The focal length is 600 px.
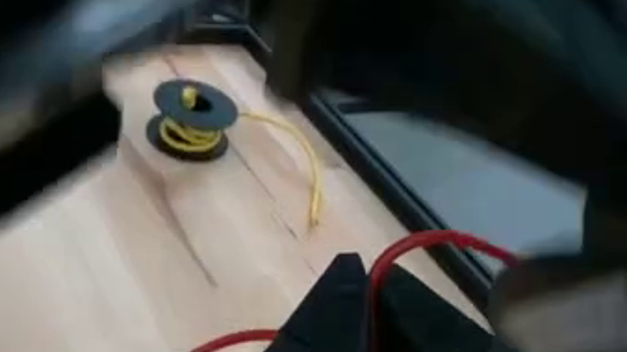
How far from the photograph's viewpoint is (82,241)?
14.68 inches

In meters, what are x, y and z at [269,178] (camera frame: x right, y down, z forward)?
(-0.035, 0.002, 0.484)

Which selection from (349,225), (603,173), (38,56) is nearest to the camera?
(38,56)

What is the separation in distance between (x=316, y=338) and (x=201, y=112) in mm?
421

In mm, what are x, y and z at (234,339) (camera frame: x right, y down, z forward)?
(-44, 93, 338)

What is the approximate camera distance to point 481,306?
44.1 centimetres

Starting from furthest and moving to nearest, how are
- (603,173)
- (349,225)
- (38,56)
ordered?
(349,225), (603,173), (38,56)

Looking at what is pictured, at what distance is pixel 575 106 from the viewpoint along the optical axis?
0.310 feet

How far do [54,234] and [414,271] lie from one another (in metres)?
0.254

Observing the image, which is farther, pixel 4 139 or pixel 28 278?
pixel 28 278

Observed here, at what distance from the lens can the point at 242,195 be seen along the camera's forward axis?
1.504 ft

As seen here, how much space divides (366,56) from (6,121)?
6.2 cm

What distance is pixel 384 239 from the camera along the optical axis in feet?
1.552

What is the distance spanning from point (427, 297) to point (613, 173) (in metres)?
0.040

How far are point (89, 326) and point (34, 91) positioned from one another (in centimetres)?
27.9

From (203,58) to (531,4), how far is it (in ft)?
1.769

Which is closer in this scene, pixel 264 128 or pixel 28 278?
pixel 28 278

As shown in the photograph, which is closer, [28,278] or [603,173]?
[603,173]

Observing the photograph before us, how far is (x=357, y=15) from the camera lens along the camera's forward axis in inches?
3.97

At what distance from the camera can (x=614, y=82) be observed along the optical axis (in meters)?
0.092

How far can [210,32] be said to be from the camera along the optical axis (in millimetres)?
625

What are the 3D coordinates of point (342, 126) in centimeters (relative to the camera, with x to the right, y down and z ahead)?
(2.6, -4.5, 55.3)

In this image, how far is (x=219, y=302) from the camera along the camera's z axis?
37.1 centimetres
